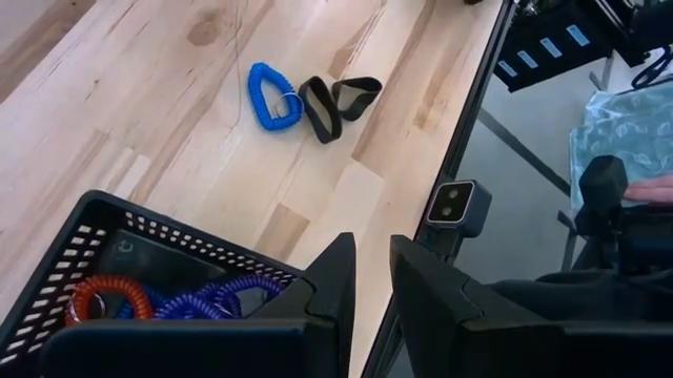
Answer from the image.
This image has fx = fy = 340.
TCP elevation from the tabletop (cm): 18
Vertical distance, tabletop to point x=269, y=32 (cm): 0
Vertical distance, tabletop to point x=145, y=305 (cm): 2
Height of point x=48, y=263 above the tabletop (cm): 5
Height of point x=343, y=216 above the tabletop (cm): 0
